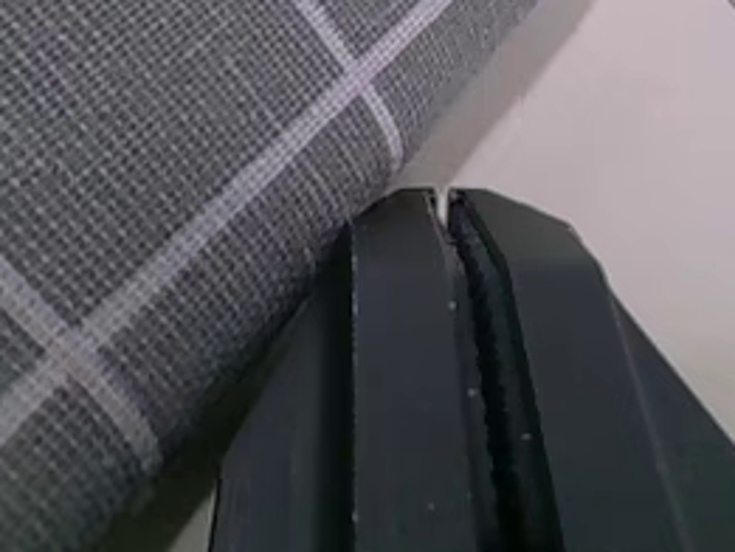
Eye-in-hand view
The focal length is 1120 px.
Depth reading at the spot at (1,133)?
The depth is 0.071 m.

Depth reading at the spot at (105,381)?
The depth is 0.071 m.

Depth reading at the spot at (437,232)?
The depth is 0.079 m.

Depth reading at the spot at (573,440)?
The depth is 0.064 m.

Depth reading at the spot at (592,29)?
The depth is 0.139 m.

